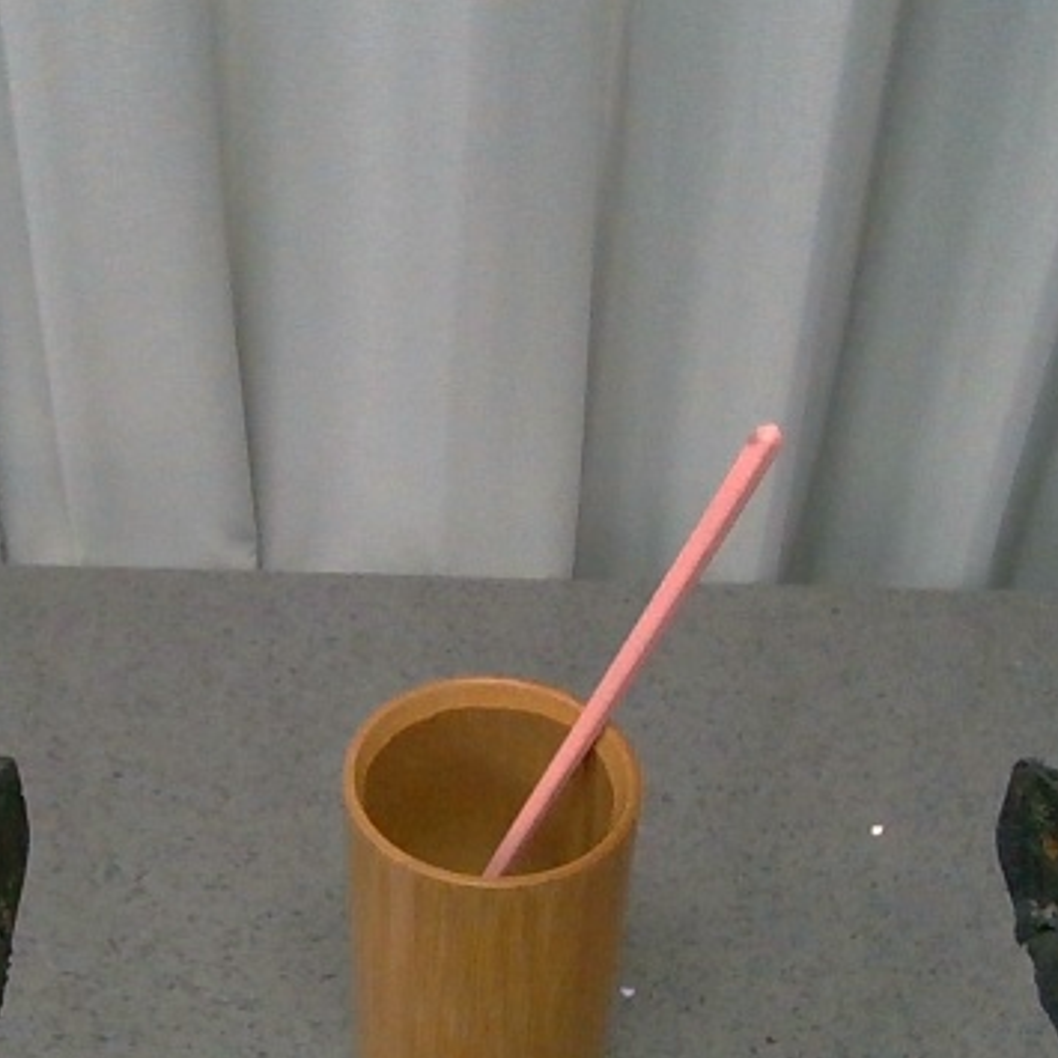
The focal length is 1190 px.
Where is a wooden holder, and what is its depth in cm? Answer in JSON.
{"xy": [487, 973], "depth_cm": 30.0}
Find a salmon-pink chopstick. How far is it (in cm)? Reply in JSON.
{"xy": [764, 442], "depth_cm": 30.8}
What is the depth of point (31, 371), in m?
0.594
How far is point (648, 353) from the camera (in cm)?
59.6
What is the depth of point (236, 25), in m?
0.511
